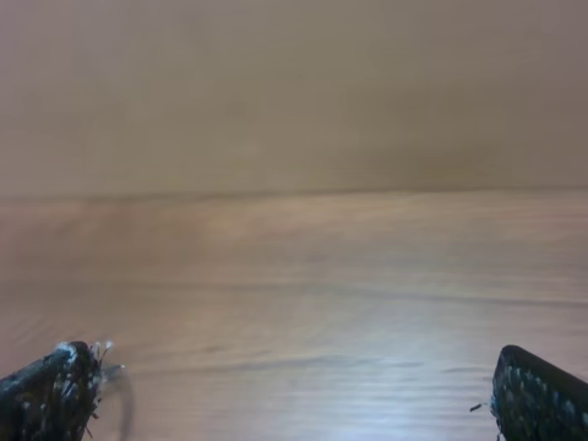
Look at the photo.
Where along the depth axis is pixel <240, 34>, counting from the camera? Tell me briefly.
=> About 0.430 metres.
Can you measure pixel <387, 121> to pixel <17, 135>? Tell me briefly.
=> 0.577 metres
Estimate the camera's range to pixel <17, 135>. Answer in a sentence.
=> I'd say 0.638 metres.
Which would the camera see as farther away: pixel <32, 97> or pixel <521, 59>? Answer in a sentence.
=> Pixel <32, 97> is farther.
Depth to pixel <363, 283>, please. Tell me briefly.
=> Roughly 0.552 metres.
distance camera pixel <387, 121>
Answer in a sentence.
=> The camera is 0.504 metres from pixel <387, 121>.
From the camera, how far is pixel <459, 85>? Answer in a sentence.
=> The depth is 0.441 metres.
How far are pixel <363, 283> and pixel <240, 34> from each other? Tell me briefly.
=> Estimated: 0.350 metres.
